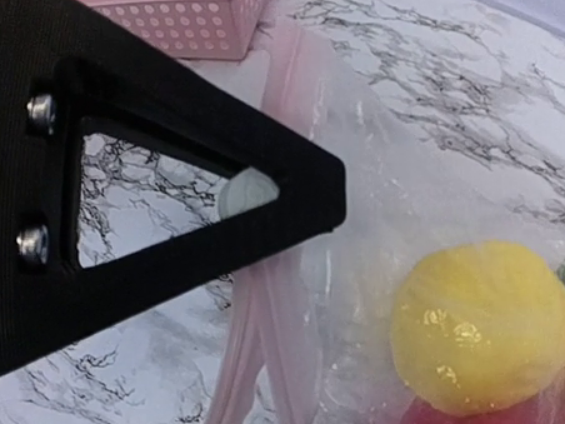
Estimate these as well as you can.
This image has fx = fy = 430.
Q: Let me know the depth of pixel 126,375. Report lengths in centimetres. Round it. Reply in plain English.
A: Somewhere near 28 centimetres.
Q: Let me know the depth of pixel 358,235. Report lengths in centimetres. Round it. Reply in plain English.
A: That's 31 centimetres.
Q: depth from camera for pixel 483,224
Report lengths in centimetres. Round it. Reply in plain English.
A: That's 31 centimetres.
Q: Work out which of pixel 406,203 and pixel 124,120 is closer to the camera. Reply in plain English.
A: Pixel 124,120 sits closer.
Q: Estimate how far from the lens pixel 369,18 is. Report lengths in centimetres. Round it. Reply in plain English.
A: Roughly 41 centimetres from the viewpoint.
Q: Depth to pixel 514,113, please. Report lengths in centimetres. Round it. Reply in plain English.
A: Its depth is about 35 centimetres.
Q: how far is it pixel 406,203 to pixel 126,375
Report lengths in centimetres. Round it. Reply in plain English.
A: The distance is about 24 centimetres.
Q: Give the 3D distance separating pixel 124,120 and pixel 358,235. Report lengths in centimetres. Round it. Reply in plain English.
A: My estimate is 25 centimetres.
